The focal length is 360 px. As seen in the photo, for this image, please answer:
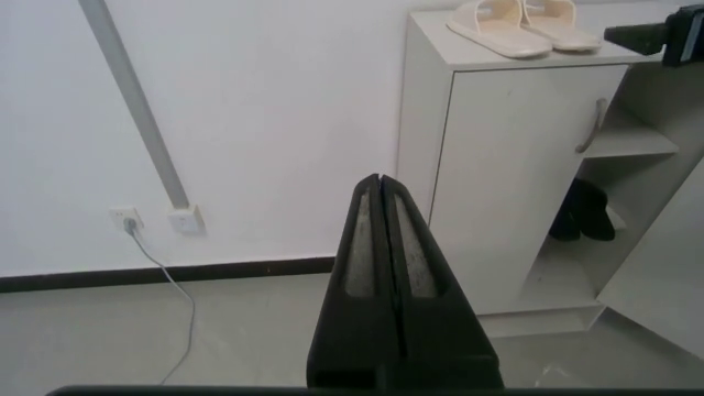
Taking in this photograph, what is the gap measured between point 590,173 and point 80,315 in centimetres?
124.5

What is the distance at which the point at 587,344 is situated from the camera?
2.761 feet

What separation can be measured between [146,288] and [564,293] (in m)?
1.02

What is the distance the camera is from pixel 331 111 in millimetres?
697

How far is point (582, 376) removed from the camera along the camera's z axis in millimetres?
792

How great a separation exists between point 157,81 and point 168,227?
0.35m

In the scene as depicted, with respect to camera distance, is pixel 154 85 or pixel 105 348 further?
pixel 105 348

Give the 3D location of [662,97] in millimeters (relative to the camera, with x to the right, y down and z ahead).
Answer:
(534, -179, 600)

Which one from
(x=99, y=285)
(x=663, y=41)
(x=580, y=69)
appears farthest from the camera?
(x=99, y=285)

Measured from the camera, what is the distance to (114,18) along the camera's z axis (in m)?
0.57

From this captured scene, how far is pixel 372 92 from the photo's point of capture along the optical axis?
678 millimetres

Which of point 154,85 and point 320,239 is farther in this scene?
point 320,239

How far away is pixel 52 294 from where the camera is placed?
936 millimetres

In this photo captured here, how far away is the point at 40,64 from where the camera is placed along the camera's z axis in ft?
1.99

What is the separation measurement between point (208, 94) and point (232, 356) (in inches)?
22.62

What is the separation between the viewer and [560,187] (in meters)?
0.54

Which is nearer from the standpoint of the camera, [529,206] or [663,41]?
[663,41]

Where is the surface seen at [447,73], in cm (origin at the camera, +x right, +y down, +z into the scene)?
(11.5, -15.0, 41.3)

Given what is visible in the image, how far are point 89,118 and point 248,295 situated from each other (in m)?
0.52

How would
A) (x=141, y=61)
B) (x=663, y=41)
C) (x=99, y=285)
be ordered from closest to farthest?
1. (x=663, y=41)
2. (x=141, y=61)
3. (x=99, y=285)

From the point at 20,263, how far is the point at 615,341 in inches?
57.41

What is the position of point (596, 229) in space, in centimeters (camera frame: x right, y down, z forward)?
(46.7, 4.8, 66.7)

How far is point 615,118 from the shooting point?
2.167 feet
